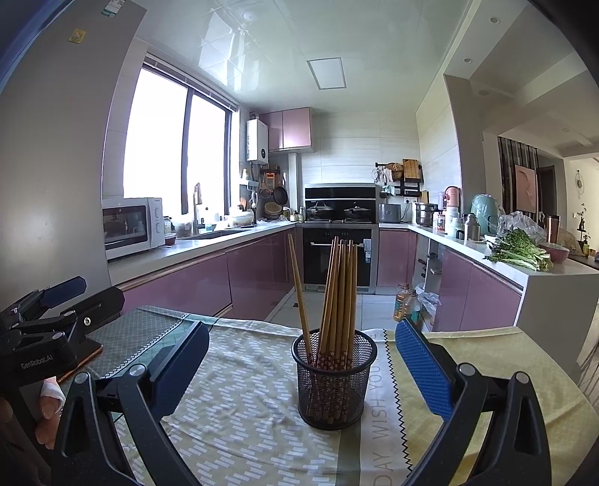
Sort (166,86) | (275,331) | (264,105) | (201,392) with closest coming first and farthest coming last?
(201,392)
(275,331)
(166,86)
(264,105)

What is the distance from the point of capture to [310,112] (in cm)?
239.4

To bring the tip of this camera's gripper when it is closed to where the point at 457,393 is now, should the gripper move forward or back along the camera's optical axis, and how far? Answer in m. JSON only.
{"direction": "back", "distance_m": 0.072}

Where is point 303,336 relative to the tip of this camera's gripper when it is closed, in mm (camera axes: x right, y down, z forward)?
(2, 47, 108)

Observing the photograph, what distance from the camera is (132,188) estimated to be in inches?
45.43

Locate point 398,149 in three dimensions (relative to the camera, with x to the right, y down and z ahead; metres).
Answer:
(1.228, -1.368, 2.462)

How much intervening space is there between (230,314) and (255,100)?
2296 mm

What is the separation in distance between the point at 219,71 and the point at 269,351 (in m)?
2.226

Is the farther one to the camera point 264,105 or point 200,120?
point 264,105

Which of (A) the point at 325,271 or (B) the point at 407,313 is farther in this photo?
(A) the point at 325,271

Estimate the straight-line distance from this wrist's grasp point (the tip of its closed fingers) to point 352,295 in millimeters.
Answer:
144

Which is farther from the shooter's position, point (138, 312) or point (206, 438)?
point (138, 312)

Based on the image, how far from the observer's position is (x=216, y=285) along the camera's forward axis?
111.3cm

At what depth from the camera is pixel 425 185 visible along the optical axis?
2357mm

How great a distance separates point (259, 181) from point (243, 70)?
1.376 meters

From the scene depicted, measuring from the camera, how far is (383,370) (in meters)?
0.293

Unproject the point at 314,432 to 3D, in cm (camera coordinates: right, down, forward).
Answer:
(1.4, 18.8, 19.6)

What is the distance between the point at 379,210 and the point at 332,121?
4.384ft

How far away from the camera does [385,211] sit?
2301mm

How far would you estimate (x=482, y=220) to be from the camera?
1183 mm

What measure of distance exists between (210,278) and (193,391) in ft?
2.820

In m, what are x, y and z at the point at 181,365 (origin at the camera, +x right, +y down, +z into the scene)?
(-0.047, 0.042, 0.075)

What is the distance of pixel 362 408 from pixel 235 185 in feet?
8.003

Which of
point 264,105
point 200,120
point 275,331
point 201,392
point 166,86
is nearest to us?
point 201,392

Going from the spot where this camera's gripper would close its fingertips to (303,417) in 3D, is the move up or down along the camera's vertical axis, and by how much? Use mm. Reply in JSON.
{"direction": "down", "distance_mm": 145}

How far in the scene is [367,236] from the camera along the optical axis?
228.8cm

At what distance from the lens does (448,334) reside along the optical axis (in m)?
0.351
